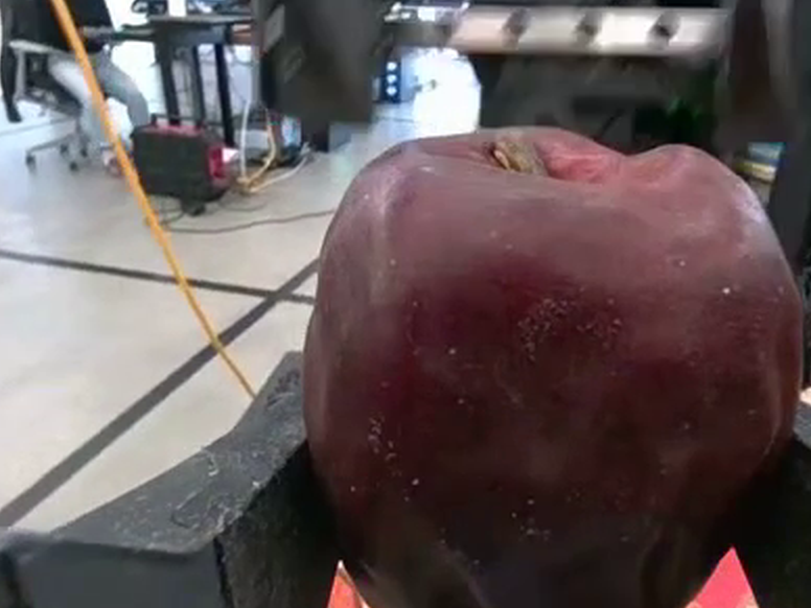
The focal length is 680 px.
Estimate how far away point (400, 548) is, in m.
0.076
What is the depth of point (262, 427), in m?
0.082
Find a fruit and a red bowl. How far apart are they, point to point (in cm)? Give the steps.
Fruit: at (554, 345), depth ≈ 7.0 cm
Red bowl: at (726, 594), depth ≈ 39.8 cm
Offset in the image plane ≈ 22.5 cm
Depth offset = 39.8 - 7.0 = 32.8 cm
Distance = sqrt(offset in the image plane^2 + depth offset^2) = sqrt(22.5^2 + 32.8^2) = 39.8 cm
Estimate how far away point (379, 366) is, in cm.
7.0
